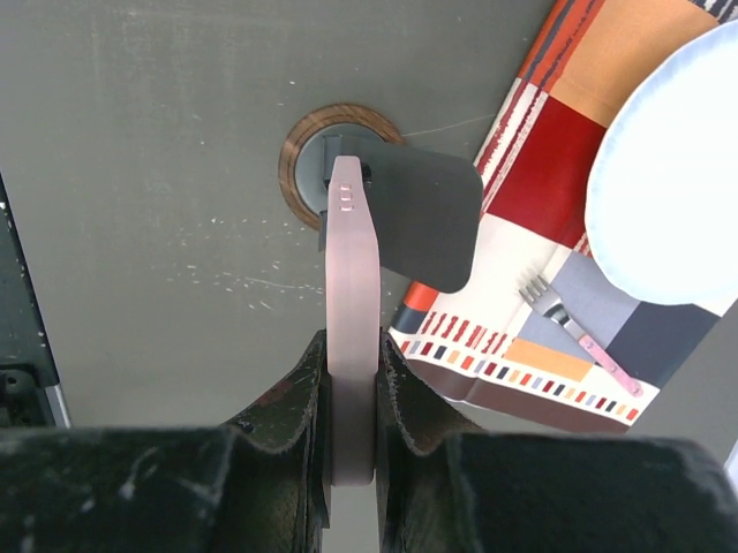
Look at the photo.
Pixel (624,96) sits 32.7 centimetres from the camera.
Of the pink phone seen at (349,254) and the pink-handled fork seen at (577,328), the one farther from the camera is the pink-handled fork.
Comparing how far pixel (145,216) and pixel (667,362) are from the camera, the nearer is pixel (145,216).
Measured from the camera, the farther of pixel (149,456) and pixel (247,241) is pixel (247,241).
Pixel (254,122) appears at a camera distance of 30.4 centimetres.
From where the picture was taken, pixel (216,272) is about 34.6 centimetres away.
